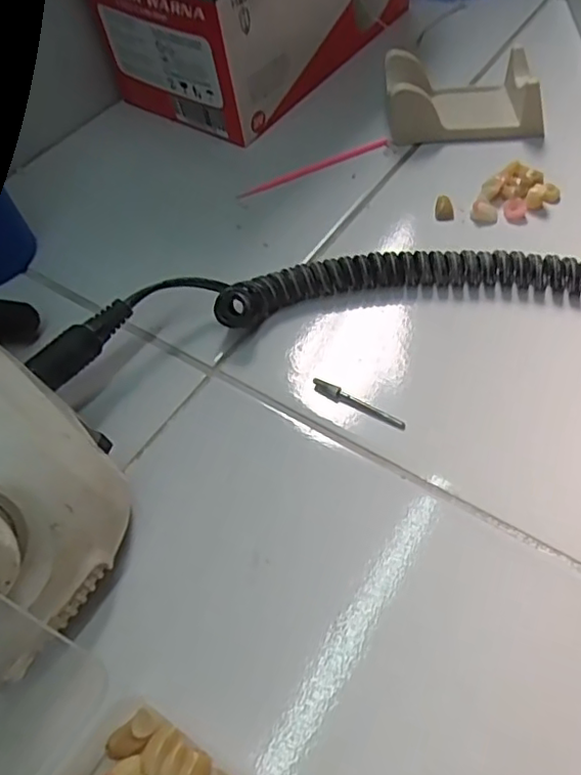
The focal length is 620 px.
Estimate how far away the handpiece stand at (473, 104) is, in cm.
35.9
